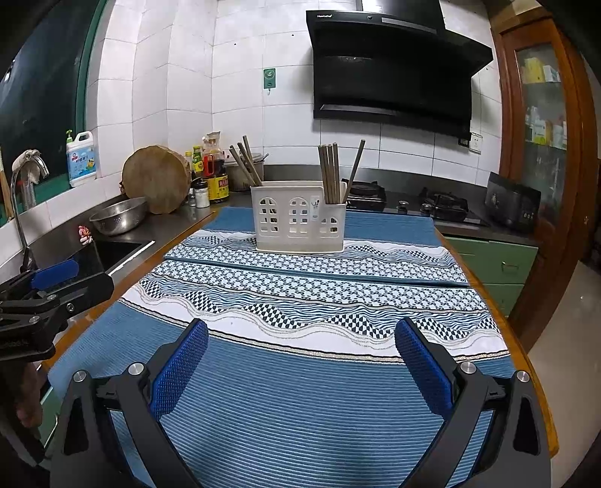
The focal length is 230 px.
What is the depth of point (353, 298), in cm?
35.6
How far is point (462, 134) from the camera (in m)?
0.911
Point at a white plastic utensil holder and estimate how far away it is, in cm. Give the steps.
Pixel: (295, 221)
Opposite edges: (253, 217), (345, 217)
Apparent span = 345 - 253 = 92 px
Real span ≈ 18.7 cm
Distance = focal length * real span / apparent span = 230 * 18.7 / 92 = 46.8 cm
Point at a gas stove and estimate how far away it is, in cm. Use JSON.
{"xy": [368, 197], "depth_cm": 96.4}
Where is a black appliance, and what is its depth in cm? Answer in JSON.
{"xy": [378, 68], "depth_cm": 83.3}
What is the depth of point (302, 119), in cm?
111.1
